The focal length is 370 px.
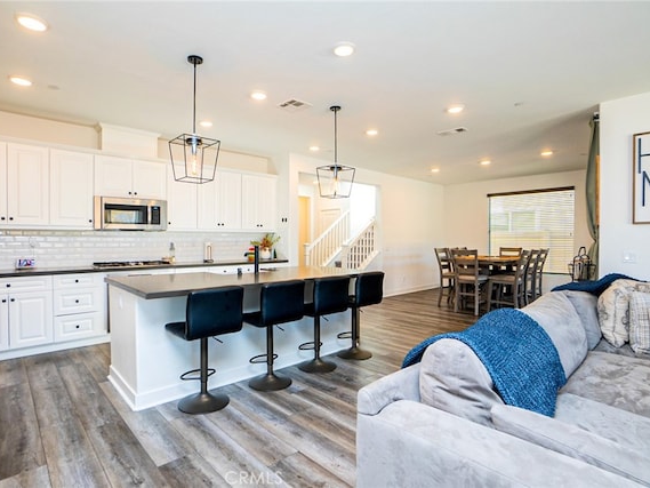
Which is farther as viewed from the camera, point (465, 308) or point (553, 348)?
point (465, 308)

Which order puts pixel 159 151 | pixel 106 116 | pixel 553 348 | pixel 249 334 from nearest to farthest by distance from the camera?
pixel 553 348
pixel 249 334
pixel 106 116
pixel 159 151

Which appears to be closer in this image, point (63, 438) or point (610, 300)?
point (63, 438)

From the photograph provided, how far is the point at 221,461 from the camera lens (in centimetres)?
215

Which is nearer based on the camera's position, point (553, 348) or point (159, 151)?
point (553, 348)

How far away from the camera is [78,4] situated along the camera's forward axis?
2.19m

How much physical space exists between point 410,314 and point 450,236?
14.0ft

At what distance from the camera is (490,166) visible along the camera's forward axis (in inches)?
290

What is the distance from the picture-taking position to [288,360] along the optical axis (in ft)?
12.4

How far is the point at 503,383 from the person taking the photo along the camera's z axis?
60.8 inches

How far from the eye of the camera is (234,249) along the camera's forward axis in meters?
6.20

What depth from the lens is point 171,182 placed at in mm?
5147

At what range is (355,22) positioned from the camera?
95.7 inches

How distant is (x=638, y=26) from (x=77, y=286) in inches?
218

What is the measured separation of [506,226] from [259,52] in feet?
25.5

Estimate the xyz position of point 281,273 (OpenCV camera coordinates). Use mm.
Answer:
(-445, 303, 3794)

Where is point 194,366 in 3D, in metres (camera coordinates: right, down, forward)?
(-1.10, 1.03, 3.12)

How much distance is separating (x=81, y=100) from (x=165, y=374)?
2866mm

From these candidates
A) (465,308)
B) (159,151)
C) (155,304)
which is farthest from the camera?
(465,308)

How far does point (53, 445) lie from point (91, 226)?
290 cm

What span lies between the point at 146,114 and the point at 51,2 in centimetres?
204

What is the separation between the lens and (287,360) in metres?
3.77

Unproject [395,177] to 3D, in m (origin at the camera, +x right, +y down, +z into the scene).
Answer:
(1.55, -1.46, 8.27)
